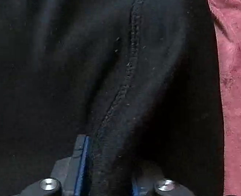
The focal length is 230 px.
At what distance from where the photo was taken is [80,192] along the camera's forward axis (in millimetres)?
74

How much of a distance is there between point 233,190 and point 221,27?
125 millimetres

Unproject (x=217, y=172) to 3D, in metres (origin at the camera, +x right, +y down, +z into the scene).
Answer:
(0.057, 0.044, 0.119)

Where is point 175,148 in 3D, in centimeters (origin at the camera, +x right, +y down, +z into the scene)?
(2.9, 2.7, 11.4)

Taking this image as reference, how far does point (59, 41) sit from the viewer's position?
0.121m

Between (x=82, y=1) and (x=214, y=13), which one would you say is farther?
(x=214, y=13)

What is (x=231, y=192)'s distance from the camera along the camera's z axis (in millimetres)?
124

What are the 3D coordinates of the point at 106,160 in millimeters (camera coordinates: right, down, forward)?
(-5, 26, 91)

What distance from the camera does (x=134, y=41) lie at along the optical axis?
0.104m

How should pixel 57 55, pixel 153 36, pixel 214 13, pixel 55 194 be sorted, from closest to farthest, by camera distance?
pixel 55 194 → pixel 153 36 → pixel 57 55 → pixel 214 13

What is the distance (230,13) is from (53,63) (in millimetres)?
149

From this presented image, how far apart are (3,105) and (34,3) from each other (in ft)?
0.227

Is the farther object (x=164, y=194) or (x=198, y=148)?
(x=198, y=148)

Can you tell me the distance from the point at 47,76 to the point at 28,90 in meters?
0.016

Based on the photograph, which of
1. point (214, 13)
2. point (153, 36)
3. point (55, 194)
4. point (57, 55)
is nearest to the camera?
point (55, 194)

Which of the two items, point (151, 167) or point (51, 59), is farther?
point (51, 59)

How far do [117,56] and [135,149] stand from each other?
0.148 feet

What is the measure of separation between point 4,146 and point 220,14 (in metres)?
0.193

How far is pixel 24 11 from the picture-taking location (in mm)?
129

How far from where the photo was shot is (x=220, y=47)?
6.36 inches

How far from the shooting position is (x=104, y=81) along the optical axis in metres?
0.110

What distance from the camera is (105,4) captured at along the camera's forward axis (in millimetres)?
112

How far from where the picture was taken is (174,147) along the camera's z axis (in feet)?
0.374
